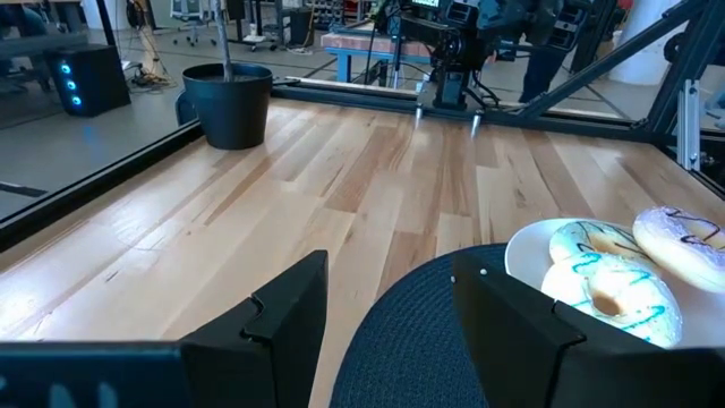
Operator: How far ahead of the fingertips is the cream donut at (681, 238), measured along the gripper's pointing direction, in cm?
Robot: Close to 16.0 cm.
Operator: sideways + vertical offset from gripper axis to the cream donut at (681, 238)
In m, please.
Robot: Move 0.233 m to the right and 0.062 m down.
